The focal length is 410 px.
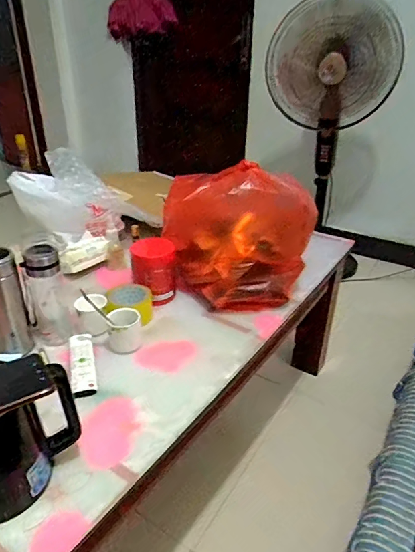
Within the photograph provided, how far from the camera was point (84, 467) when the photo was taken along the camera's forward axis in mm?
605

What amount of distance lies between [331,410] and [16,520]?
3.808 feet

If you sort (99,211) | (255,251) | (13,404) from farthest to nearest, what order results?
(99,211)
(255,251)
(13,404)

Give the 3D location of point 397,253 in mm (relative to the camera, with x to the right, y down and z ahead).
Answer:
(1005, -118, 2183)

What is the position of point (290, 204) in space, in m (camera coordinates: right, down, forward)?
(0.189, -0.163, 0.938)

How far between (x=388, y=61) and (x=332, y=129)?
354 millimetres

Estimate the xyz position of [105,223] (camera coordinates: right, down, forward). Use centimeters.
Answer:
(-28.4, -14.6, 115.2)

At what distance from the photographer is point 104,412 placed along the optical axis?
0.686m

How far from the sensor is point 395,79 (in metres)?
1.586

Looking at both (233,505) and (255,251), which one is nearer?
(255,251)

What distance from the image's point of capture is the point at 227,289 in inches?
35.83

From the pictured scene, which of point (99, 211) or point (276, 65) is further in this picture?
point (276, 65)

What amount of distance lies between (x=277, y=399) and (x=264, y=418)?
7.5cm

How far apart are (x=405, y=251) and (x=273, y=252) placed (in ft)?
4.792

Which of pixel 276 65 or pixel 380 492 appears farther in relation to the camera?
pixel 276 65

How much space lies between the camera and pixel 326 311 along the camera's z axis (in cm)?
141.8

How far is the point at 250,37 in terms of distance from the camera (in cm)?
218.7

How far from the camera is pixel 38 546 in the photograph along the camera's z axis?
1.672 ft

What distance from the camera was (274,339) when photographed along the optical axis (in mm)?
899

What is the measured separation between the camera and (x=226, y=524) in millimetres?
1265

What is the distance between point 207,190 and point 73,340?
44.4 centimetres

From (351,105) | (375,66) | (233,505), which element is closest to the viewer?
(233,505)

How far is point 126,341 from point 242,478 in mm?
758
